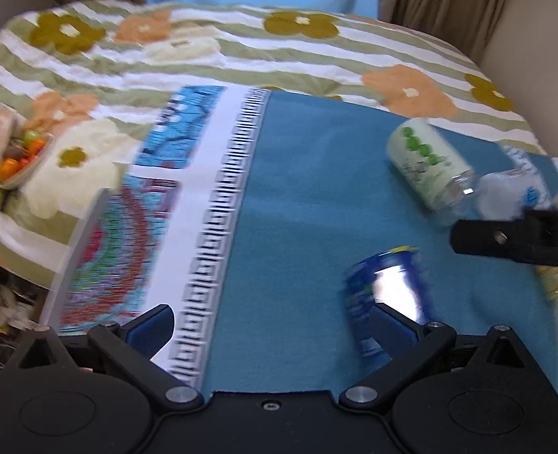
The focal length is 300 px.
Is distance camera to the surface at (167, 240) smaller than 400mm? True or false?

True

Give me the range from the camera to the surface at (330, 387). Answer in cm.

20.9cm

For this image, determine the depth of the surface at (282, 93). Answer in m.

0.399m

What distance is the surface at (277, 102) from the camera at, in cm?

38.4cm

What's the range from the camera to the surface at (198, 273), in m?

0.252m

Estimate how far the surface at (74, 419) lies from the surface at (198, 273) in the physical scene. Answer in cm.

21.1cm

